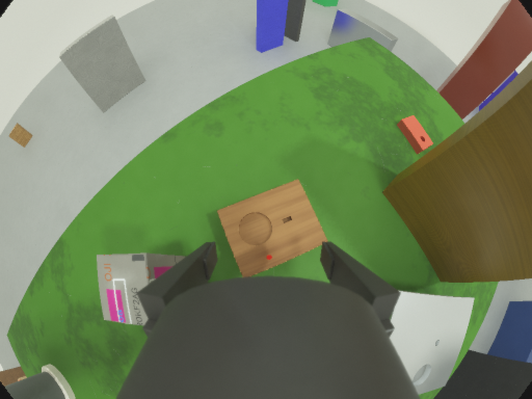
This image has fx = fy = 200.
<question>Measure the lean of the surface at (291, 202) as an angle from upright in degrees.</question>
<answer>90</answer>
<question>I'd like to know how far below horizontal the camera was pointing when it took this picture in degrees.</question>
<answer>73</answer>
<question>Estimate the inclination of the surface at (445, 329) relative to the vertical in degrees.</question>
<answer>90</answer>
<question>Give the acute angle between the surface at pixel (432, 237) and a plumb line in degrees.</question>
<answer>0</answer>
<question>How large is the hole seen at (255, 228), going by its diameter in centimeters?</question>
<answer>3</answer>
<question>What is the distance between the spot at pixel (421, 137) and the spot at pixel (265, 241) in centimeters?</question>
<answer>30</answer>
